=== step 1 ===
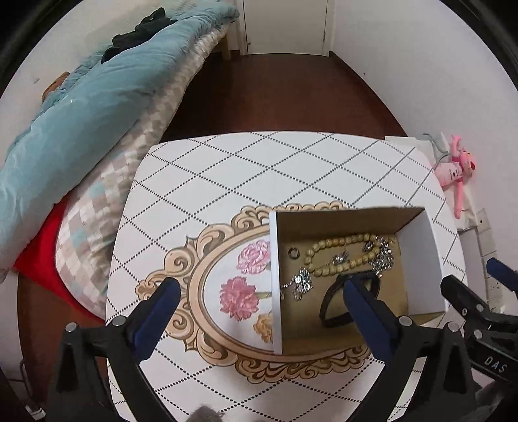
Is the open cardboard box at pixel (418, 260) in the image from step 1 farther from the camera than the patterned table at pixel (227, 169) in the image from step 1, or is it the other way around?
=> Looks like the patterned table.
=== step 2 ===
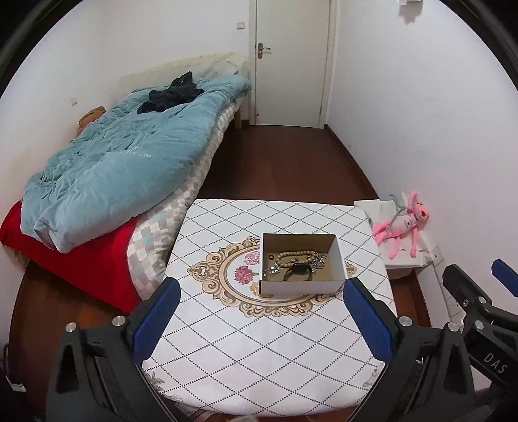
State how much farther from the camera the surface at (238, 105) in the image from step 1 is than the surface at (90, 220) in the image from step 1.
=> My estimate is 80.8 centimetres.
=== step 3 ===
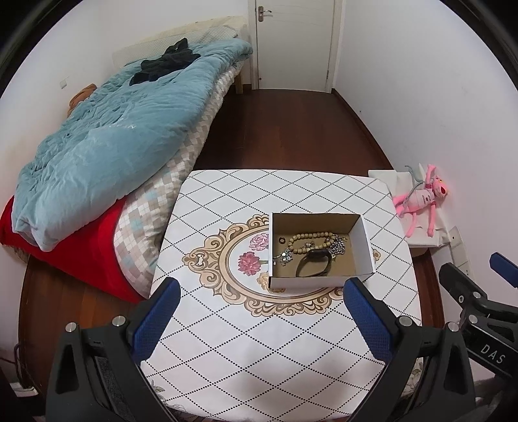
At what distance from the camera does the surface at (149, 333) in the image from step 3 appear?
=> Roughly 6.8 centimetres from the viewpoint.
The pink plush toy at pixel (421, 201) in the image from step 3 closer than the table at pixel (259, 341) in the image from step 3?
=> no
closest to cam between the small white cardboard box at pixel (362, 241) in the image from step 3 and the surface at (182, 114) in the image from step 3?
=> I'd say the small white cardboard box at pixel (362, 241) in the image from step 3.
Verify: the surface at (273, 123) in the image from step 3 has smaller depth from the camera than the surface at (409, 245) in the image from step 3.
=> no
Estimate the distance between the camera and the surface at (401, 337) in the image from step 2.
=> The surface at (401, 337) in the image from step 2 sits about 5.5 centimetres away.
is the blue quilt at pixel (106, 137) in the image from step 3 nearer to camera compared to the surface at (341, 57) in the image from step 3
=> yes
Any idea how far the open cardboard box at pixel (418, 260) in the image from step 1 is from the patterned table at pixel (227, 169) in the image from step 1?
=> It comes to 27.8 centimetres.
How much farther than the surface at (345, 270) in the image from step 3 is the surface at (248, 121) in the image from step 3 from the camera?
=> The surface at (248, 121) in the image from step 3 is 110.9 centimetres farther back.
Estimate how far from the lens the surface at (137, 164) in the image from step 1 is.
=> Somewhere near 32.0 centimetres.
